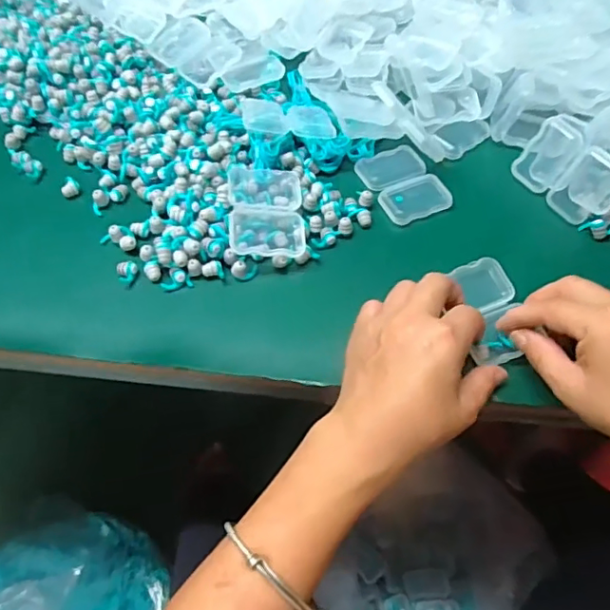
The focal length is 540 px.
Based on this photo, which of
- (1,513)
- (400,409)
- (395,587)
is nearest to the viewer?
(400,409)

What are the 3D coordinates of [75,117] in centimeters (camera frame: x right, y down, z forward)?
(-19.6, -16.0, 46.1)

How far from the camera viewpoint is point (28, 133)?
471mm

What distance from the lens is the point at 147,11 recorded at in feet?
1.68

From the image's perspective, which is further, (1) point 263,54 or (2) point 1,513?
(2) point 1,513

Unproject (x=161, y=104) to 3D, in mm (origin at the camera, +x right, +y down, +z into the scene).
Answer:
(-123, -171, 461)

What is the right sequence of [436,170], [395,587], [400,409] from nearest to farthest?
[400,409]
[436,170]
[395,587]

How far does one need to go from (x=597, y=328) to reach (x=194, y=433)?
105.5 cm

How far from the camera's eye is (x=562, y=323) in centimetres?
32.0

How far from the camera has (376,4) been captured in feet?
1.67

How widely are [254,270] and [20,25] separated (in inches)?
13.37

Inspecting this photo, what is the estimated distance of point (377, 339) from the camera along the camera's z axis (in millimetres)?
324

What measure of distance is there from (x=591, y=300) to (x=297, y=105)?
0.30 metres

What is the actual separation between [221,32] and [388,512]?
60.6 cm

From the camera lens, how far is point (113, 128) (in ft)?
1.49

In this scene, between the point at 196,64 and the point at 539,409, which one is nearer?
the point at 539,409

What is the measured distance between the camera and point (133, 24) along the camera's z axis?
1.676ft

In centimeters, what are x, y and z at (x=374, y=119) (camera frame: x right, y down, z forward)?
(5.8, -15.4, 44.9)

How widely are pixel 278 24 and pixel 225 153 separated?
0.16 meters

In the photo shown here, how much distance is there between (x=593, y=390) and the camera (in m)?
0.30

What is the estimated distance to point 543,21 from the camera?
0.48 metres

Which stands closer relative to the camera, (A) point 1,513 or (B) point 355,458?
(B) point 355,458

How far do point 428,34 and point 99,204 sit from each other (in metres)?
0.33
